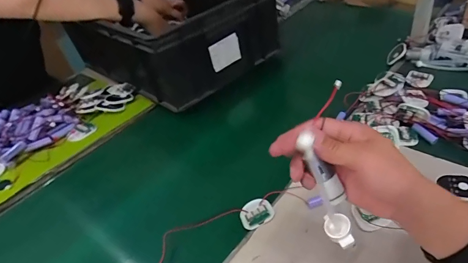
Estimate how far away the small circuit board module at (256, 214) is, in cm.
52.3
